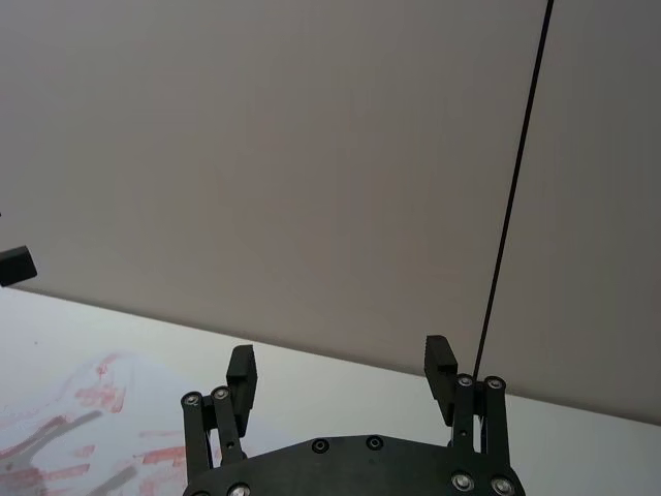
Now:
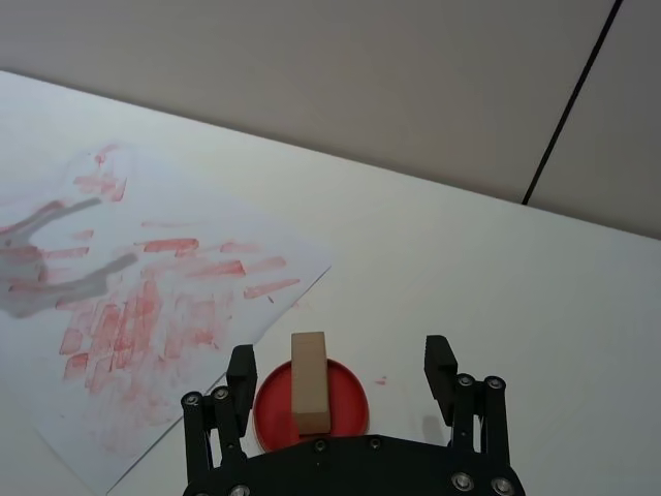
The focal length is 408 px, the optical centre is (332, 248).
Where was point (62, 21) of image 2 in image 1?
[79, 251]
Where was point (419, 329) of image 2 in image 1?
out of view
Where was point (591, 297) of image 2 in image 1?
[541, 472]
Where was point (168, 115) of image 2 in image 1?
[162, 322]
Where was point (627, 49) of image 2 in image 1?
[518, 270]
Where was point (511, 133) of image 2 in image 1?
[451, 329]
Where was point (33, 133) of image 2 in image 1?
[38, 348]
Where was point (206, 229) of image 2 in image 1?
hidden
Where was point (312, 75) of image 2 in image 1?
[288, 290]
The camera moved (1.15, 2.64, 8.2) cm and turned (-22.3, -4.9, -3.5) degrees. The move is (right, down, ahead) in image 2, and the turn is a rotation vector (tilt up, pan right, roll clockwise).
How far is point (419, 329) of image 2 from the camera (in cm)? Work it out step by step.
Match in image 1: out of view, so can't triangulate
Depth ~ 28.1 cm
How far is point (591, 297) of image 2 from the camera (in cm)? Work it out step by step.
Match in image 1: (541, 472)
Lens distortion: small
Corrected for the turn = (541, 472) rotated by (22.3, 4.9, 3.5) degrees = (549, 311)
Disparity in x = 549 - 591 = -42 px
Pixels from centre = 549 - 332 = 217 px
Depth = (focal length * move right - pixels from centre * move ahead) / disparity = (408 * 1.15 - 217 * 8.2) / (-42) = (469.2 - 1779.4) / (-42) = -1310.2 / (-42) = 31.2 cm
